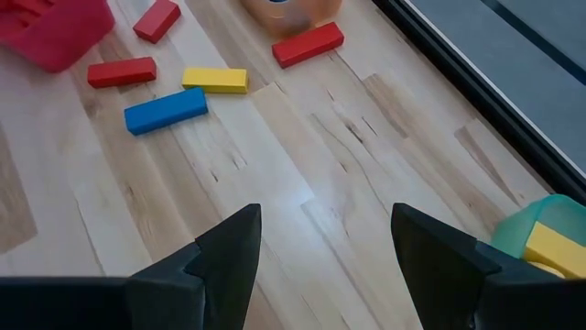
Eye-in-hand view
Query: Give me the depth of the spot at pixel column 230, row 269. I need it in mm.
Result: 72 millimeters
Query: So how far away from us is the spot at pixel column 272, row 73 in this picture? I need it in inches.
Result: 14.7 inches
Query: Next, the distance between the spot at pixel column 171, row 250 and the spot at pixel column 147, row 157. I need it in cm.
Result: 10.9 centimeters
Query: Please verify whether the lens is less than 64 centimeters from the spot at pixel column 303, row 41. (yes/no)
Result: Yes
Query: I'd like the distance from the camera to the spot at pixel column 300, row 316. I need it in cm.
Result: 27.7 centimeters
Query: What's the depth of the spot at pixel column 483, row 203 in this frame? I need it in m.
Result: 0.318 meters
